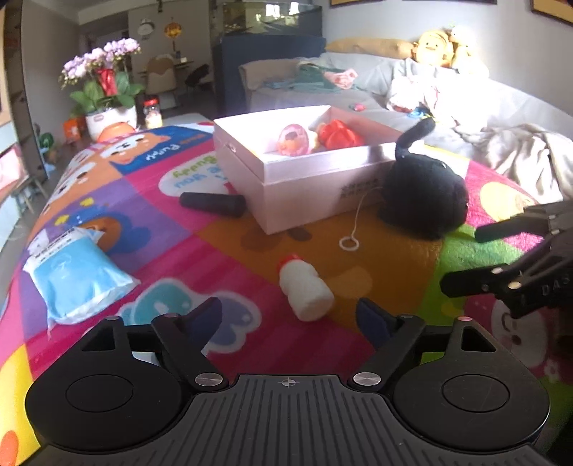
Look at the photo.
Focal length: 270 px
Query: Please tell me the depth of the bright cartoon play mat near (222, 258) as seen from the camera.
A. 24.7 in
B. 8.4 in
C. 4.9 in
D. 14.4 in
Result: B. 8.4 in
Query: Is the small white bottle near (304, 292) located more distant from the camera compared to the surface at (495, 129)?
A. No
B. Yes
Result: A. No
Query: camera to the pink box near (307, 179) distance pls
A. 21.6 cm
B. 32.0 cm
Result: A. 21.6 cm
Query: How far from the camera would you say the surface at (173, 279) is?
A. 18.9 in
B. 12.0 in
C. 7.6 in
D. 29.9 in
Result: C. 7.6 in
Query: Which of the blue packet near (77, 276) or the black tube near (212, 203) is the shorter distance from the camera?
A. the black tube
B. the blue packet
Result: B. the blue packet
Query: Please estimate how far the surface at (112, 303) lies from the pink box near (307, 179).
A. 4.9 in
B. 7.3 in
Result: B. 7.3 in
